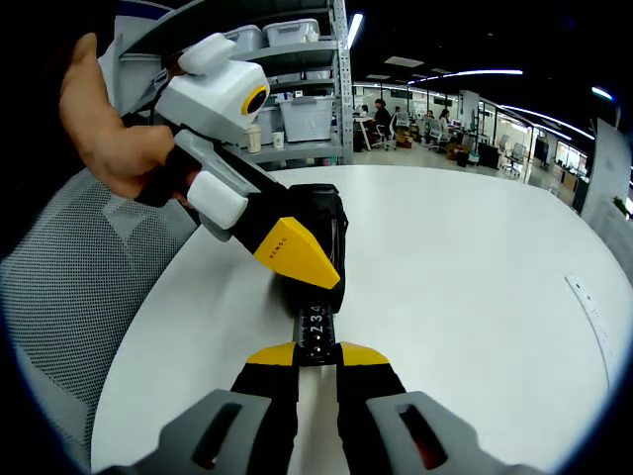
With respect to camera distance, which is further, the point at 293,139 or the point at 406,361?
the point at 293,139

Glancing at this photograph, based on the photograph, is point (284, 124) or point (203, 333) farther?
point (284, 124)

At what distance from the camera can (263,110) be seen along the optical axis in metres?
0.969

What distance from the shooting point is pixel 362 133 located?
3888 mm

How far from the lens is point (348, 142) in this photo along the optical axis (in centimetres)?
88.1

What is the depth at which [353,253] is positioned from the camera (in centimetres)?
22.4

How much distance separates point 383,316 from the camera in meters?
0.157

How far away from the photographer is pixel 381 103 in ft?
13.842

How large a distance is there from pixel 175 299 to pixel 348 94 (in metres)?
0.962

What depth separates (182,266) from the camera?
22.3cm

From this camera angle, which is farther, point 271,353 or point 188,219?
point 188,219

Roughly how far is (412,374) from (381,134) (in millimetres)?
4723

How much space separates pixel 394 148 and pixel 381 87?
7.920ft

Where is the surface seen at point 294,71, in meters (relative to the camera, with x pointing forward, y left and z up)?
(1.070, 0.178, 1.184)

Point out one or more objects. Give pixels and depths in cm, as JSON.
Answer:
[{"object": "case", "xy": [318, 223], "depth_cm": 13.5}]

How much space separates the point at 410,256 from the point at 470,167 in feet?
14.613

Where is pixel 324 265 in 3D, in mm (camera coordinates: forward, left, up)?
(122, -3, -13)

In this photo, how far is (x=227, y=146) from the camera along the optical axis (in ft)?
0.512
